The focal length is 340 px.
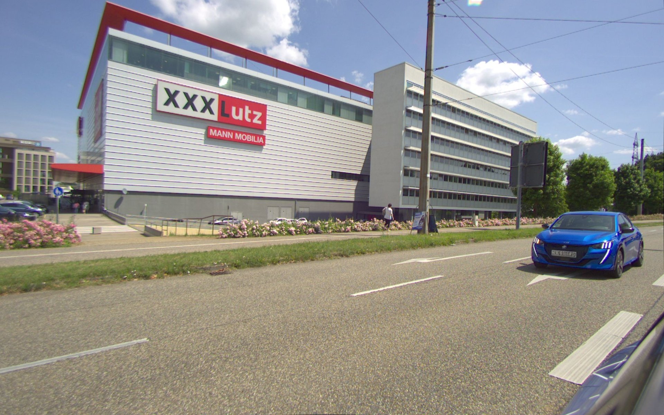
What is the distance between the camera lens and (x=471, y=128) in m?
74.2

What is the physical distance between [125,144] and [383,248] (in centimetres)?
4861

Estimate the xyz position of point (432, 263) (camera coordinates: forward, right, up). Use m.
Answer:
(9.18, 2.81, -1.54)

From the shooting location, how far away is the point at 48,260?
775cm

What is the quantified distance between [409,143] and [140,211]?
147 feet

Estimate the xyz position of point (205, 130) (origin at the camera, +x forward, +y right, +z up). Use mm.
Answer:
(55208, -19683, 11265)

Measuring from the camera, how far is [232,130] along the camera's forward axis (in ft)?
189

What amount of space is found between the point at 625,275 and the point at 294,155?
2391 inches

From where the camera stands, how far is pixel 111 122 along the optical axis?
4723 centimetres

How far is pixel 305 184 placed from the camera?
67.7 m

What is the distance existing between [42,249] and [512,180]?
80.5 ft

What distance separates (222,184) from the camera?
57267mm

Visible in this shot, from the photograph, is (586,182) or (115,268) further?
(586,182)

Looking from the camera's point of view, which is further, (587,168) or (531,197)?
(587,168)

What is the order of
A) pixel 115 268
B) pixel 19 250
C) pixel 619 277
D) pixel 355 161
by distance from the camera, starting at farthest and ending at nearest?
pixel 355 161 > pixel 19 250 > pixel 619 277 > pixel 115 268

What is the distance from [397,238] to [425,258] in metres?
3.47

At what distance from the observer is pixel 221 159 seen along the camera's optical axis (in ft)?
187

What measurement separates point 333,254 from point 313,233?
6151 mm

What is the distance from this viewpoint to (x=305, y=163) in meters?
67.6

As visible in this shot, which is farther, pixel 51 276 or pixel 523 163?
pixel 523 163

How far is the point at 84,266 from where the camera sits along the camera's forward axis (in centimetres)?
695

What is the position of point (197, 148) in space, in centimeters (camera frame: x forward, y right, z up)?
(5458, -2064, 837)

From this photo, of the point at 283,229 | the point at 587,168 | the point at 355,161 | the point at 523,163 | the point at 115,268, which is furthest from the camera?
the point at 355,161
